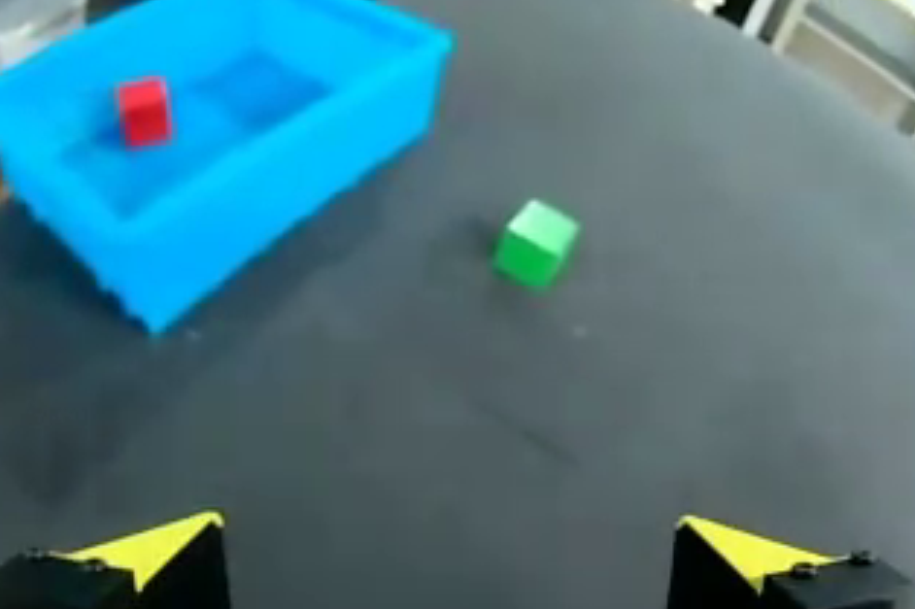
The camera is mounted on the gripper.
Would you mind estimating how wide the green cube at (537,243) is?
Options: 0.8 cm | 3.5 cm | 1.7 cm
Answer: 3.5 cm
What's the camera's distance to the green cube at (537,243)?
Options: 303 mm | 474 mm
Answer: 303 mm
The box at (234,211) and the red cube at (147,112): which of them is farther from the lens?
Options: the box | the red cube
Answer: the red cube
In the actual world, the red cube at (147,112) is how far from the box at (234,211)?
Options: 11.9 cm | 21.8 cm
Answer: 11.9 cm
